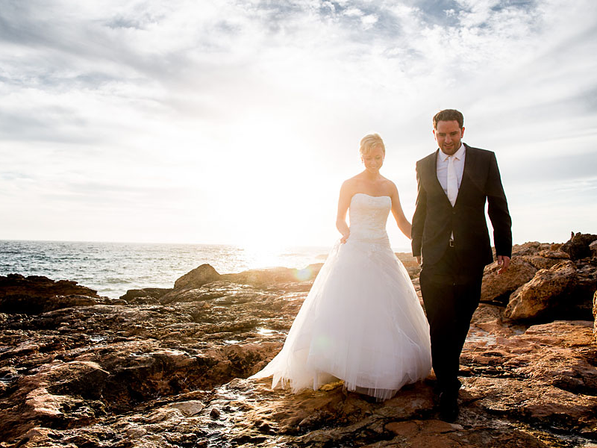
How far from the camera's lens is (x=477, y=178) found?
340 centimetres

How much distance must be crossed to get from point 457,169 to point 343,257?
1.44 meters

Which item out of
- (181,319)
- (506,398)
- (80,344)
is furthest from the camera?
(181,319)

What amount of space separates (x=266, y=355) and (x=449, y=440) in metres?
2.83

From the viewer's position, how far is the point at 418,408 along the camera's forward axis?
304 centimetres

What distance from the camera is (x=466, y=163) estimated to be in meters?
3.45

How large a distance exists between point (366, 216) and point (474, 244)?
1.19 meters

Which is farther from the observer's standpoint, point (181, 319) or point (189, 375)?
point (181, 319)

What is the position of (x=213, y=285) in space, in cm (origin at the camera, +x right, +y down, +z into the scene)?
(-287, 209, 1208)

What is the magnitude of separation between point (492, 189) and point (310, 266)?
1517cm

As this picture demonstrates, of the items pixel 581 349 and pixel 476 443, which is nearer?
pixel 476 443

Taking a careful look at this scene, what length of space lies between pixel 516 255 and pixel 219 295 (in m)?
7.77

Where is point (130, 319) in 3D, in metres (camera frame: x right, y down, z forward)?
(-3.49, 1.99, 7.38)

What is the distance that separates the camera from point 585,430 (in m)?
2.63

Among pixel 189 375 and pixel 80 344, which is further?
pixel 80 344

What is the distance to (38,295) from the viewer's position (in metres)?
11.5

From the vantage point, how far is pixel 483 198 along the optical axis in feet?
11.4

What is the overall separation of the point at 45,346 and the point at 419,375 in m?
5.47

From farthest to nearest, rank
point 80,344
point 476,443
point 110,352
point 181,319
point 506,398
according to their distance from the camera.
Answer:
point 181,319, point 80,344, point 110,352, point 506,398, point 476,443

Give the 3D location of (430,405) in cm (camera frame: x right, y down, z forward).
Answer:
(111, 153, 307)

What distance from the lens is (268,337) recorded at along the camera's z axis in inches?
241

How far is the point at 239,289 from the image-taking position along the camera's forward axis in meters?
11.2

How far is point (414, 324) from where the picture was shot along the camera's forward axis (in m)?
3.67
